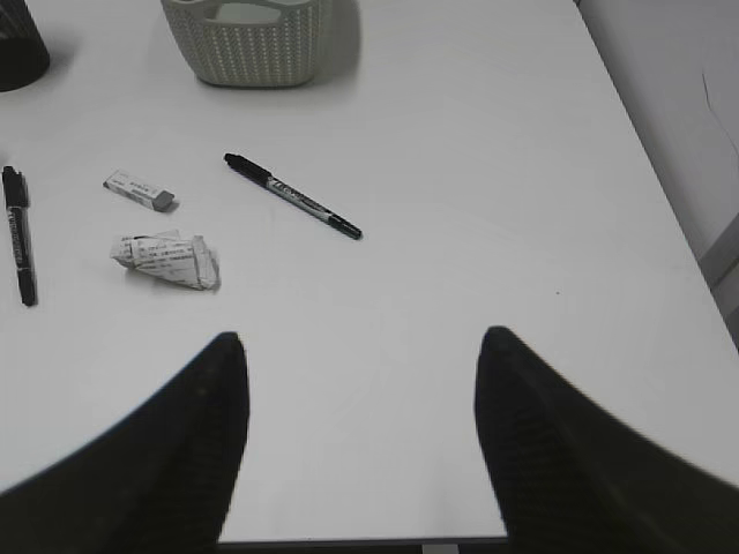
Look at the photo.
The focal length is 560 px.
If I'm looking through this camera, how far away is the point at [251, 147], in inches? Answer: Close to 19 in.
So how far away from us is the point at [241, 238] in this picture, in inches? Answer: 17 in.
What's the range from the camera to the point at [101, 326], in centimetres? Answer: Approximately 38 cm.
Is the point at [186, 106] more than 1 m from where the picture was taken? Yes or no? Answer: No.
